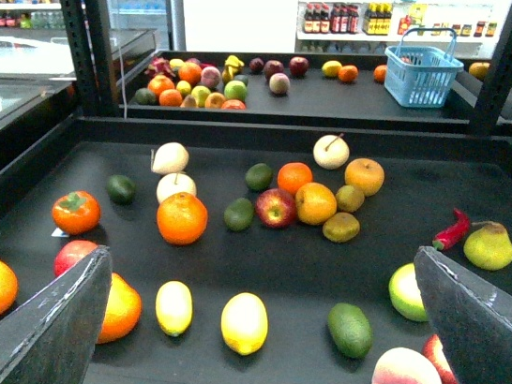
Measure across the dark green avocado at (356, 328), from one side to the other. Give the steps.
Actual size: about 5.8 cm
Opposite edges: (331, 337), (370, 324)
Apparent size = sqrt((370 - 331)^2 + (337 - 324)^2) = 41 px
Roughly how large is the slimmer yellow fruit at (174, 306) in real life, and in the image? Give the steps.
Actual size: about 8.0 cm
Opposite edges: (174, 281), (174, 336)
Apparent size = 336 - 281 = 55 px
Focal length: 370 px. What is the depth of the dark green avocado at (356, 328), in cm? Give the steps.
Depth = focal length * actual size / apparent size = 370 * 5.8 / 41 = 52.3 cm
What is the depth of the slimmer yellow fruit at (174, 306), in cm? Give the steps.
Depth = focal length * actual size / apparent size = 370 * 8.0 / 55 = 53.8 cm
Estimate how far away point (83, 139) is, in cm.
110.0
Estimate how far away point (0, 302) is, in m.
0.558
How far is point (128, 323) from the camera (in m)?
0.527
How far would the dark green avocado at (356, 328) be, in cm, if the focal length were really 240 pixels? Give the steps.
Depth = focal length * actual size / apparent size = 240 * 5.8 / 41 = 34.0 cm
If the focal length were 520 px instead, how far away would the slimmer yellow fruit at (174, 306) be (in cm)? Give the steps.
Depth = focal length * actual size / apparent size = 520 * 8.0 / 55 = 75.6 cm
